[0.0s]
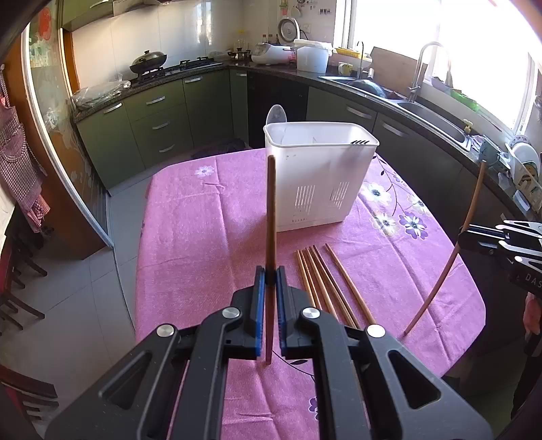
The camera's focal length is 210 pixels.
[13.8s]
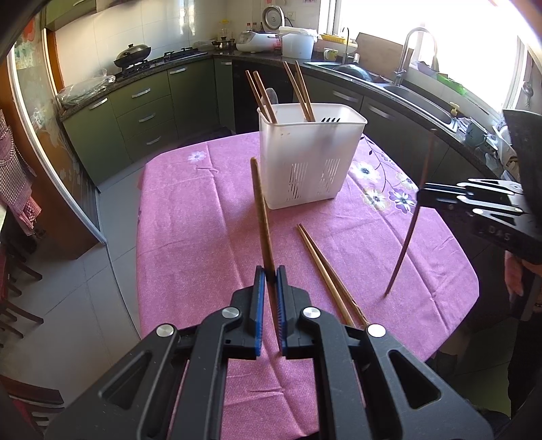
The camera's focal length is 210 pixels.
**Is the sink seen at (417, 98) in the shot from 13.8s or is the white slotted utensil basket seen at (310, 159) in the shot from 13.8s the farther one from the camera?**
sink

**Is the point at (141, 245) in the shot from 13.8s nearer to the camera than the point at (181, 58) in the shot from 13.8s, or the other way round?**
point at (141, 245) in the shot from 13.8s

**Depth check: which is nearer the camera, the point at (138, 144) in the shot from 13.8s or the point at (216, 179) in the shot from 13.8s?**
point at (216, 179) in the shot from 13.8s

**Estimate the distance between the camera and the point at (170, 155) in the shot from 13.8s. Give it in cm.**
44.0

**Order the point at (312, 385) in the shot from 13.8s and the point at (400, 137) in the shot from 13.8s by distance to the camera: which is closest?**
point at (312, 385) in the shot from 13.8s

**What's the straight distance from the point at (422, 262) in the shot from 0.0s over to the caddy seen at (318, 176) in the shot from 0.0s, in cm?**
25.1

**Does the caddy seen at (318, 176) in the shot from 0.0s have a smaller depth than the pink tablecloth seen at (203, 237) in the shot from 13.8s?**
Yes.

